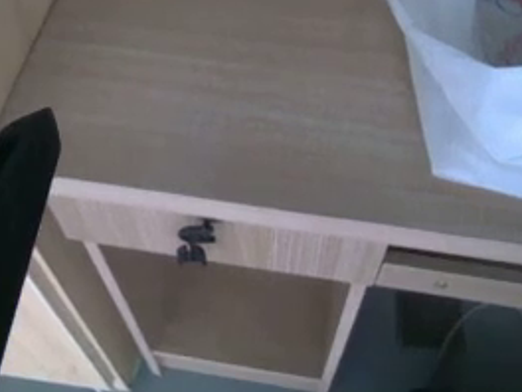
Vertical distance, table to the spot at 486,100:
8.2cm
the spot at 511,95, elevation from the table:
9.2cm
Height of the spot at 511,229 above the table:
0.0cm
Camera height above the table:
41.5cm
